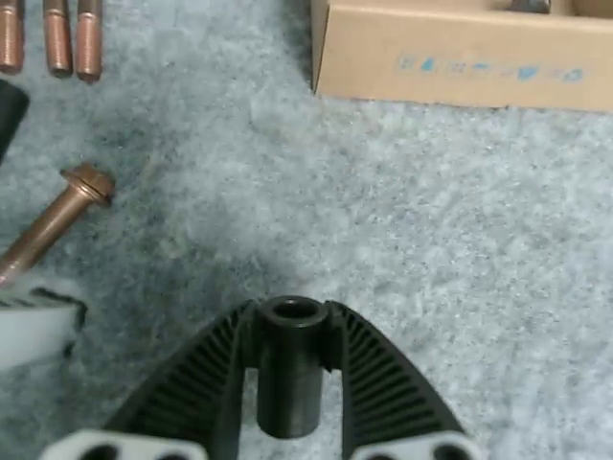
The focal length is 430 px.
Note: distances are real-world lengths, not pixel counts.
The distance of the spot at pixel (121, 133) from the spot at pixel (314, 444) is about 0.143 metres.
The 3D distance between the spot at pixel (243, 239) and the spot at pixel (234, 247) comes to 0.005 metres.
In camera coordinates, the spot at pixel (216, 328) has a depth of 0.106 metres.
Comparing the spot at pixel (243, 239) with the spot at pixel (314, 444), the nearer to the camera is the spot at pixel (314, 444).
